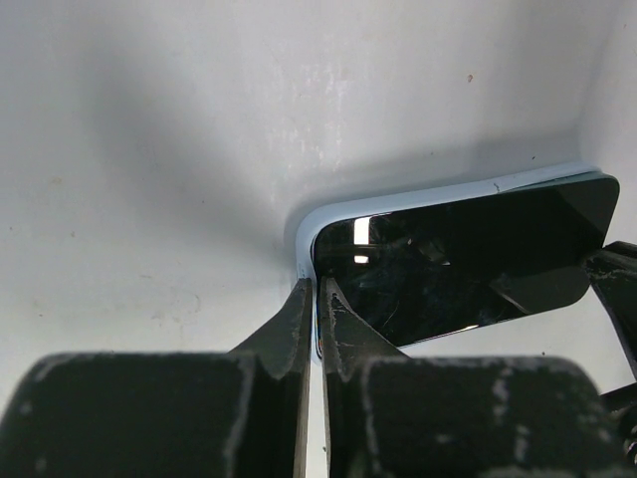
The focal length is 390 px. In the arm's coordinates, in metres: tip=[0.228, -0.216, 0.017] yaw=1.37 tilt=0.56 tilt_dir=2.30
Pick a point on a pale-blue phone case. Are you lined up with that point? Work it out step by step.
Pale-blue phone case: pixel (333, 213)
Where the gripper would land: (307, 274)
Error right in the image ≈ 0.008 m
Error up in the image ≈ 0.028 m
Image right, in the arm's axes = (cos(yaw), sin(yaw)) = (cos(1.37), sin(1.37)) = (0.199, 0.980)
Image up, in the arm's axes = (-sin(yaw), cos(yaw)) = (-0.980, 0.199)
Move = error right × image right + error up × image up = 0.008 × (0.199, 0.980) + 0.028 × (-0.980, 0.199) = (-0.026, 0.013) m
Target = tip + move = (0.228, -0.216) + (-0.026, 0.013) = (0.202, -0.203) m
Length of the move = √((-0.026)² + 0.013²) = 0.029 m
Lined up (within 0.02 m)? 0.029 ≥ 0.02, so no
